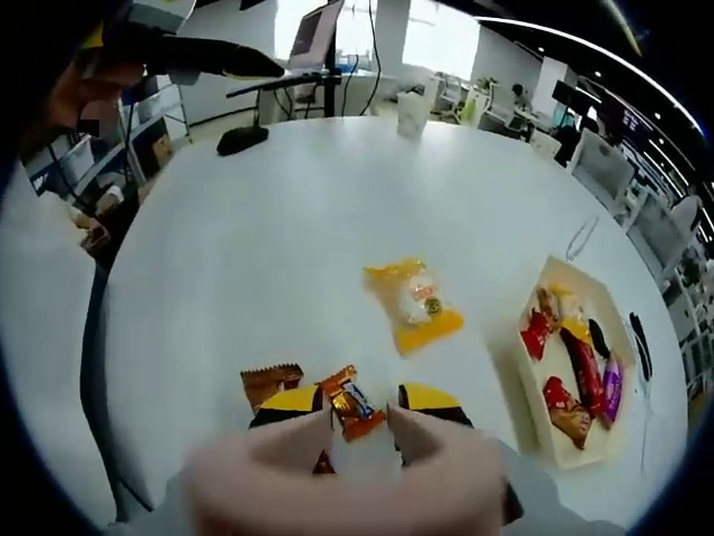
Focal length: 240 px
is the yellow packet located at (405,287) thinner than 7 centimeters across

Yes

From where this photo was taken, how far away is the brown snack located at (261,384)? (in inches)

Approximately 4.7 inches.

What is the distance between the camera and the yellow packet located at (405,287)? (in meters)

Roughly 0.160 meters.

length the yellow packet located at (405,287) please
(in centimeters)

Around 6.2 centimeters long.

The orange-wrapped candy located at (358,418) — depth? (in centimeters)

That's 11.9 centimeters.

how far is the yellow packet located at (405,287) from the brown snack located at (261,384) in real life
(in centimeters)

The distance is about 11.2 centimeters.

